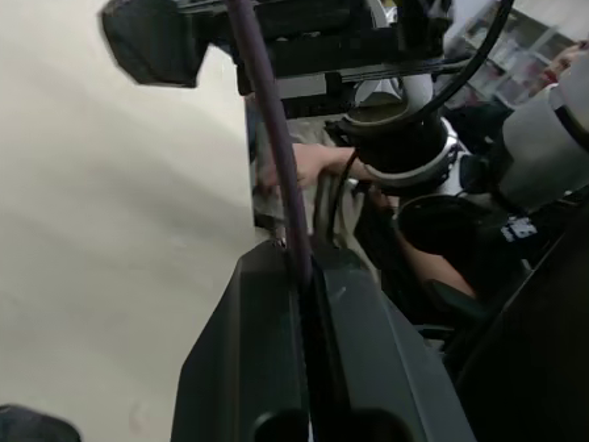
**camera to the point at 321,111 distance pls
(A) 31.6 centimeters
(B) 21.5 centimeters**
B

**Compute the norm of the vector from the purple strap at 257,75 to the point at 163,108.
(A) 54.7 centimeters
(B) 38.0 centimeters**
B

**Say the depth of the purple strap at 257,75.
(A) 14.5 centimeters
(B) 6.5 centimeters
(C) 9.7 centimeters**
B

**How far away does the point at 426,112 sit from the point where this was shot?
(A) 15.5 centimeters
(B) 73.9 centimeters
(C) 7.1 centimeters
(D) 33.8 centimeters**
D

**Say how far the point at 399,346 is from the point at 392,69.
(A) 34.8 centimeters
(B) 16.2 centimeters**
B

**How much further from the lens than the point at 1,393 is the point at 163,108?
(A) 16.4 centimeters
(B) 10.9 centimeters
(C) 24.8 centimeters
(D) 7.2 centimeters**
C

